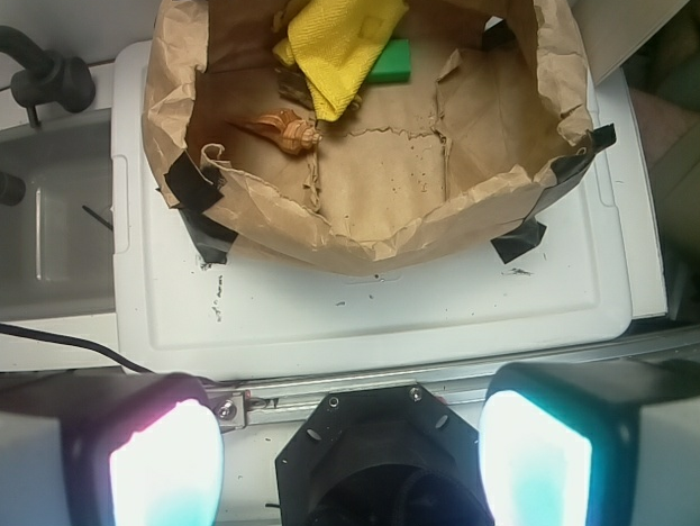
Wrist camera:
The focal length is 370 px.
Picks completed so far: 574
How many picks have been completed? 574 picks
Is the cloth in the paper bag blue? No, it's yellow
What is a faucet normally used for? Running water
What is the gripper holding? Nothing
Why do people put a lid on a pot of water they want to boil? The lid traps heat so the water boils faster.
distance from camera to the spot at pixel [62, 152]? approx. 34.2 centimeters
